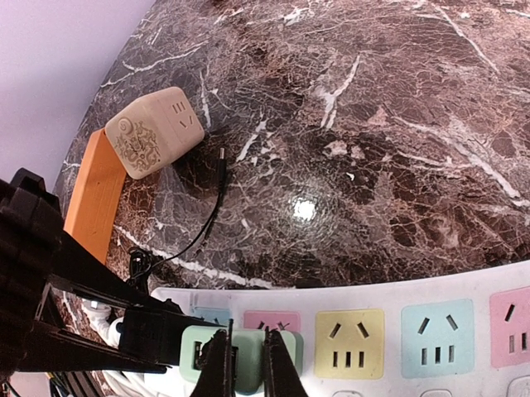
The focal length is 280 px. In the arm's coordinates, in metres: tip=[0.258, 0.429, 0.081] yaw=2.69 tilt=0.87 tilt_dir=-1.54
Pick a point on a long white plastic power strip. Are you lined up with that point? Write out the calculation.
Long white plastic power strip: at (479, 284)
Spot straight below the gripper: (258, 342)
Gap right in the image ~ 0.086 m
Gap up in the image ~ 0.013 m
Image right, in the arm's axes = (cos(yaw), sin(yaw)) = (cos(2.69), sin(2.69)) = (-0.900, 0.436)
Image up, in the arm's axes = (-sin(yaw), cos(yaw)) = (-0.436, -0.900)
Move = gap right * image right + gap up * image up = 0.086 * (-0.900, 0.436) + 0.013 * (-0.436, -0.900) = (-0.083, 0.026) m
New position = tip + move = (0.258, 0.429) + (-0.083, 0.026) = (0.175, 0.455) m
Length of the move = sqrt((-0.083)**2 + 0.026**2) = 0.087 m
Lined up (within 0.02 m)? 0.087 >= 0.02, so no
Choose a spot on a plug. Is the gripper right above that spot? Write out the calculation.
Plug: at (157, 128)
Spot straight below the gripper: (258, 342)
Gap right in the image ~ -0.097 m
Gap up in the image ~ 0.131 m
Image right, in the arm's axes = (cos(yaw), sin(yaw)) = (cos(2.69), sin(2.69)) = (-0.900, 0.436)
Image up, in the arm's axes = (-sin(yaw), cos(yaw)) = (-0.436, -0.900)
Move = gap right * image right + gap up * image up = -0.097 * (-0.900, 0.436) + 0.131 * (-0.436, -0.900) = (0.030, -0.160) m
New position = tip + move = (0.258, 0.429) + (0.030, -0.160) = (0.288, 0.269) m
Length of the move = sqrt(0.030**2 + (-0.160)**2) = 0.163 m
Lined up (within 0.02 m)? 0.163 >= 0.02, so no
